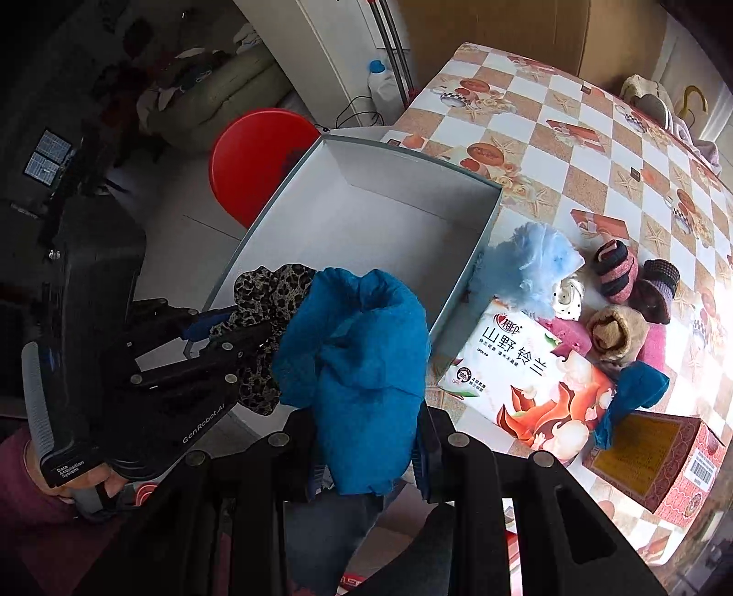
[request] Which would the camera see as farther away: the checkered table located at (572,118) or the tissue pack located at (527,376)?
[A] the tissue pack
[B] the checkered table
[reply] [B] the checkered table
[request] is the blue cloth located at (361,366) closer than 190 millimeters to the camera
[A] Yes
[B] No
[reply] [A] Yes
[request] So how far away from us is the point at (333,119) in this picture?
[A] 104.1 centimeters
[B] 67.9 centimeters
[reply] [A] 104.1 centimeters
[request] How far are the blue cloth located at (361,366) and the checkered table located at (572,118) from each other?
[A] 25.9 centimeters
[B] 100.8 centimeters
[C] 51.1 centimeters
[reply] [C] 51.1 centimeters
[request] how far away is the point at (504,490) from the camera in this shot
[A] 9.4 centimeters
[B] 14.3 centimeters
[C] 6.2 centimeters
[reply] [C] 6.2 centimeters
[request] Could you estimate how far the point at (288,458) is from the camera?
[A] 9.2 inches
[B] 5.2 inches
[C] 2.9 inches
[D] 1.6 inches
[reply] [C] 2.9 inches
